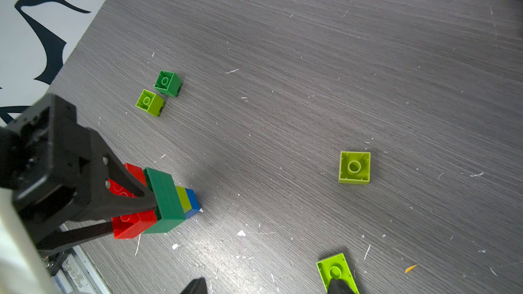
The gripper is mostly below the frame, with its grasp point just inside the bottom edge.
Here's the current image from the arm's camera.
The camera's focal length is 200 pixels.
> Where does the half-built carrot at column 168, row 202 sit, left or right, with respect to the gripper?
left
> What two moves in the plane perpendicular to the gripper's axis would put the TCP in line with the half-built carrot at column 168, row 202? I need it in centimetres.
12.2 cm to the left; 4.0 cm down
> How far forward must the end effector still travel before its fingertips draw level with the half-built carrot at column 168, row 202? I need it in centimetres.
12.9 cm
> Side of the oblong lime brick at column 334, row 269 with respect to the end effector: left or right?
right
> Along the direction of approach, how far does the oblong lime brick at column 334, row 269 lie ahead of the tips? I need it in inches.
3.6 in
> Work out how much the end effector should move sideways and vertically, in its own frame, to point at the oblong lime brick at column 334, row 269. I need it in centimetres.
6.8 cm to the right; 9.6 cm down
